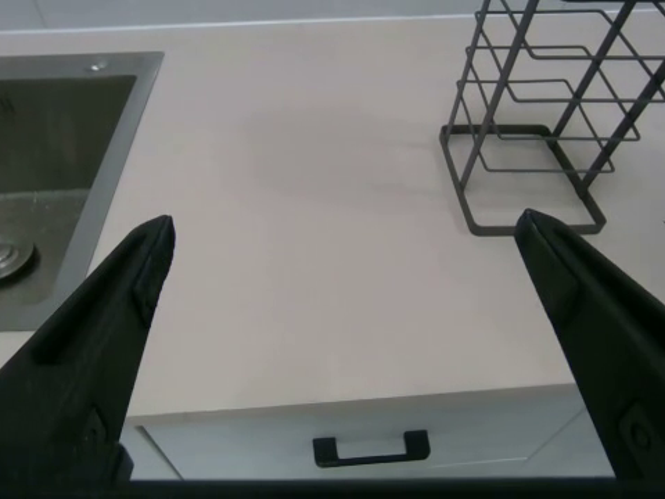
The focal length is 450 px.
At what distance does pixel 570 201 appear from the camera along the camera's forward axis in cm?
40.7

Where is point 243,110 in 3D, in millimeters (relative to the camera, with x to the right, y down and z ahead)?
(-99, -153, 497)

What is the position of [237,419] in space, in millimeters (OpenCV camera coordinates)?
(-59, 106, 277)

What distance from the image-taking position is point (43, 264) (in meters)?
0.564

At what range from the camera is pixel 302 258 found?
1.163 ft

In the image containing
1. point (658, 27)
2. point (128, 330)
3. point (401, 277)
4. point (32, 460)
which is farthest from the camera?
point (658, 27)

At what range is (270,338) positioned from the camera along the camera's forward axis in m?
0.306

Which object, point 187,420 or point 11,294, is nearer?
point 187,420

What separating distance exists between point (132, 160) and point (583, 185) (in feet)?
1.383

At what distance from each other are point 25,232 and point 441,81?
57.5cm

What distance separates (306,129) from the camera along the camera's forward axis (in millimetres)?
474

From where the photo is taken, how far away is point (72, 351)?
0.078m

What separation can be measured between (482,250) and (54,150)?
0.562 m

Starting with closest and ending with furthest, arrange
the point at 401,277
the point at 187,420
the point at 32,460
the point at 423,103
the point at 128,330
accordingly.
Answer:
the point at 32,460
the point at 128,330
the point at 187,420
the point at 401,277
the point at 423,103

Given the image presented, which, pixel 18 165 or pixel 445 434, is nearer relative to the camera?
pixel 445 434

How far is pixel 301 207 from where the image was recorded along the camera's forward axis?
39.4 cm

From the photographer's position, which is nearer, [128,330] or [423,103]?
[128,330]

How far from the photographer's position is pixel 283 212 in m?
0.389

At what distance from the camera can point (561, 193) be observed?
1.357 feet

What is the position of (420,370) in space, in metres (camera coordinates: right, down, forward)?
(0.056, 0.079, 0.294)

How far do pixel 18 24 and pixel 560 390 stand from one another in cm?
79.0

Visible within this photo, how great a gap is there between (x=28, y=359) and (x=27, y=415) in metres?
0.013

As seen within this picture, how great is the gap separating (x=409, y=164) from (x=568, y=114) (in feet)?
0.529
